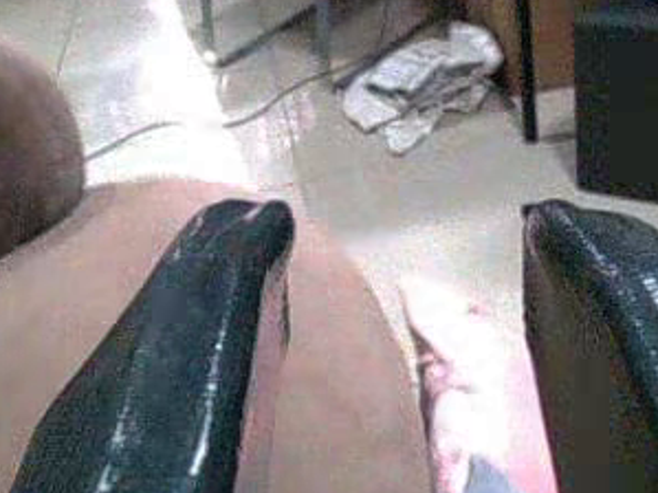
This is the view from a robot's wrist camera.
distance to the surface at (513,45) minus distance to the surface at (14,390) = 826 mm
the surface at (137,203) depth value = 892 mm
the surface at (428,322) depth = 774 mm
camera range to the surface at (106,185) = 957 mm
